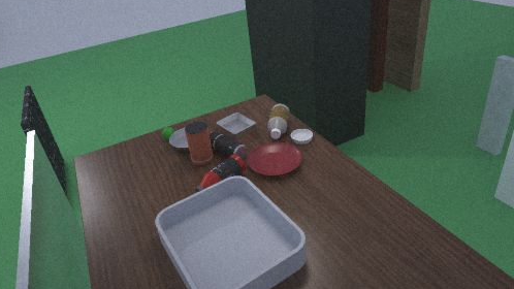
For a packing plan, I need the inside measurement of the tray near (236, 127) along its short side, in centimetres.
8.5
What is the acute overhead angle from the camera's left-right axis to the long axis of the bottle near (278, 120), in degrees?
81
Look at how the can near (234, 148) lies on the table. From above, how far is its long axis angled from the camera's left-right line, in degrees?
44
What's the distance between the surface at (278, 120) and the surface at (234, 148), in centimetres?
17.9
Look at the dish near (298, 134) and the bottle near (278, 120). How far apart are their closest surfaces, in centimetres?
1.9
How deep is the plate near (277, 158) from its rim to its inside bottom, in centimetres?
1.5
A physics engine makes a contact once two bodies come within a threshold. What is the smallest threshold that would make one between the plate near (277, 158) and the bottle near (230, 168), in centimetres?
1.6
